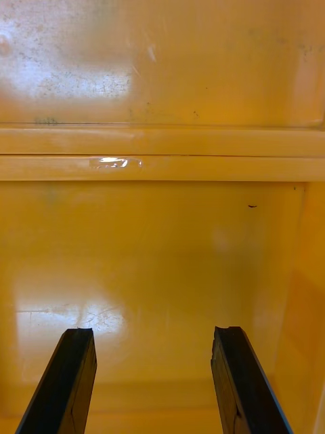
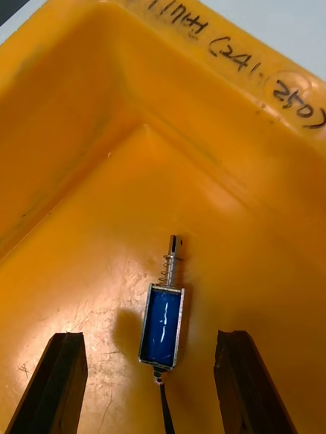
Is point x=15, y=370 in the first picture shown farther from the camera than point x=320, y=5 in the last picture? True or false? true
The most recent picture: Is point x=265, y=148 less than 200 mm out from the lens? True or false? true
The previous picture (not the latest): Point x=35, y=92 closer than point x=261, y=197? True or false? true
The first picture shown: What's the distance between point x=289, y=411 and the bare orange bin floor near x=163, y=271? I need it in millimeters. 207
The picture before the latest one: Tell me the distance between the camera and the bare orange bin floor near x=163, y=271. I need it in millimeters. 250
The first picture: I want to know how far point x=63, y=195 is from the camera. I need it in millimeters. 225
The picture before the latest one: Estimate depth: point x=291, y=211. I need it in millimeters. 243
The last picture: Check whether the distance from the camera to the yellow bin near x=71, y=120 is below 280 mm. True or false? true
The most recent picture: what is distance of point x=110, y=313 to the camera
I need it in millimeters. 135
